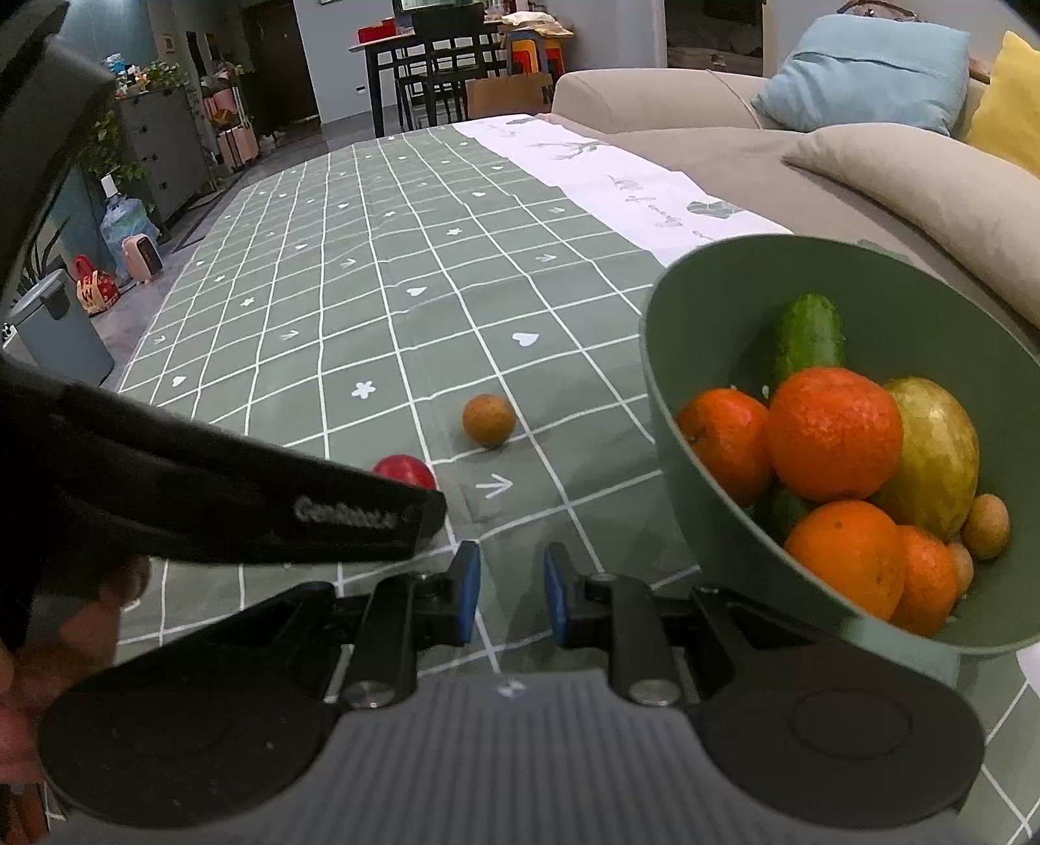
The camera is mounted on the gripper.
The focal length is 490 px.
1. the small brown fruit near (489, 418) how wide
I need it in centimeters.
2.4 centimeters
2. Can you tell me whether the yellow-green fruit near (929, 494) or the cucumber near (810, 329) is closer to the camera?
the yellow-green fruit
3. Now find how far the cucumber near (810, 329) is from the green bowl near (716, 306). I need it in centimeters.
4.2 centimeters
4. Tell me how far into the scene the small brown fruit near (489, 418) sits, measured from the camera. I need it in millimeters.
209 millimeters
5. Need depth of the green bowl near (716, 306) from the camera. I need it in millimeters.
188 millimeters
